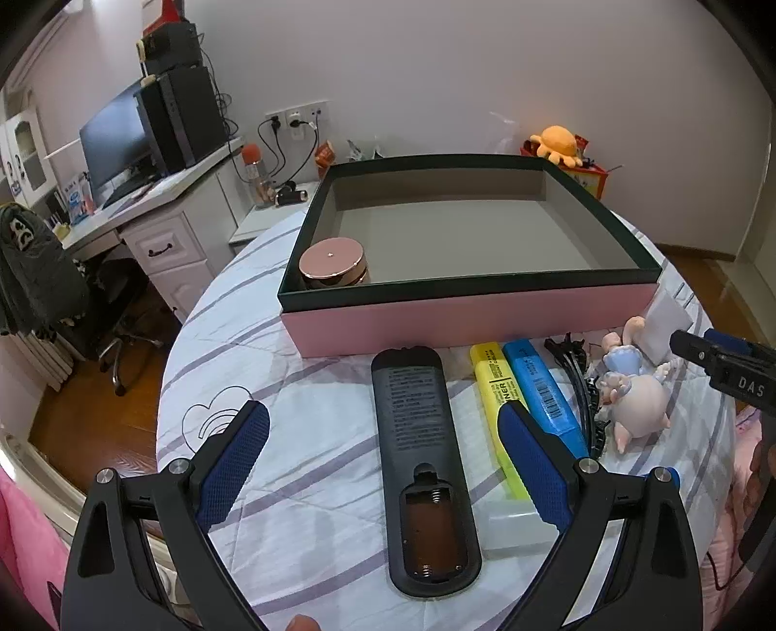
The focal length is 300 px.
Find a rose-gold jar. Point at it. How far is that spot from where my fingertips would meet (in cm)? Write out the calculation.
Where the fingertips would meet: pixel (380, 397), depth ≈ 13.1 cm
Rose-gold jar: pixel (335, 261), depth ≈ 18.6 cm
Ahead = object depth - fingertip depth = 18.6 - 13.1 = 5.5 cm
Right of the fingertips ≈ -2.8 cm
Down from the fingertips ≈ -7.1 cm
Distance = √(ahead² + right² + down²) = √(5.5² + (-2.8)² + (-7.1)²) = 9.4 cm
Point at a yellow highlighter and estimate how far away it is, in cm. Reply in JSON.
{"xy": [497, 382], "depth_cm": 16.4}
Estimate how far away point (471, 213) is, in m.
0.310
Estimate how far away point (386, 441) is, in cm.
15.1
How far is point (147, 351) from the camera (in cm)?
120.4
